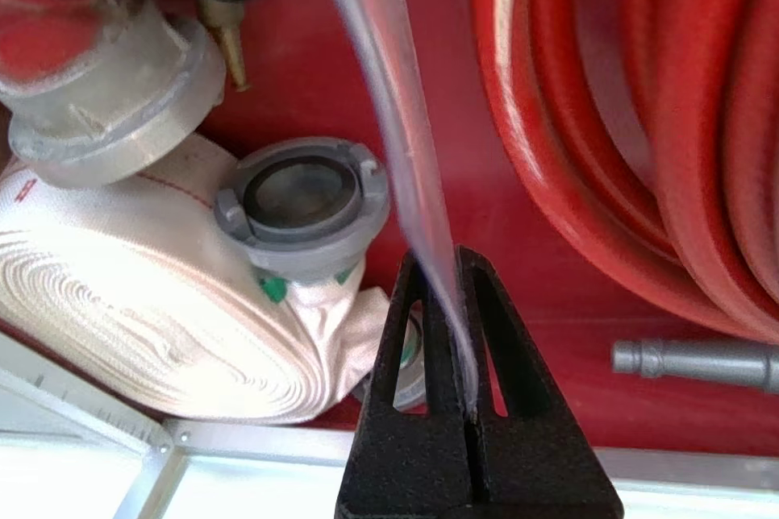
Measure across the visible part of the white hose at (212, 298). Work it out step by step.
Physical size ≈ 28.8 cm
Opposite edges: (10, 168), (350, 388)
Size in pixels = sqrt((350 - 10)^2 + (388 - 168)^2) = 405 px
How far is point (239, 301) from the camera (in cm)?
33.1
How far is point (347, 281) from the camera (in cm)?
35.7
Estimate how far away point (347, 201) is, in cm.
31.7
